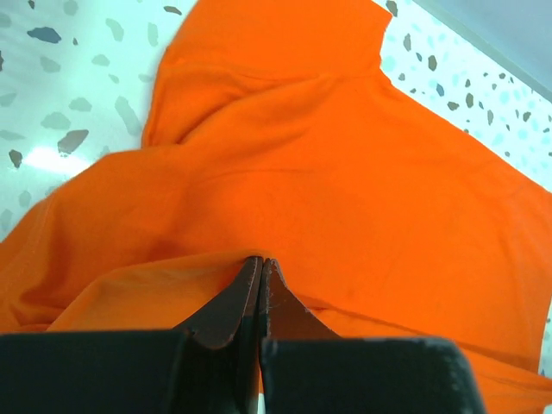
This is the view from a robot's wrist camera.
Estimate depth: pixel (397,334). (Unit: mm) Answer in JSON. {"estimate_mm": 356}
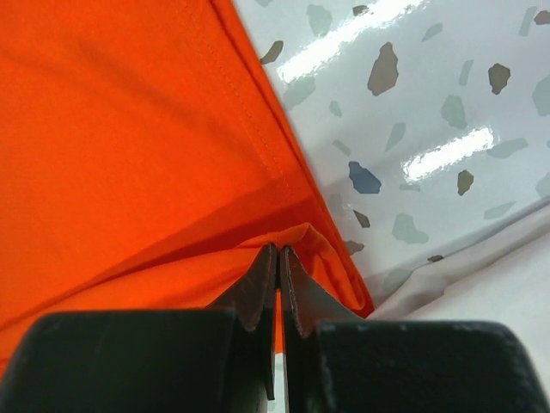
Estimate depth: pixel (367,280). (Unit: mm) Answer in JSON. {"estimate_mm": 202}
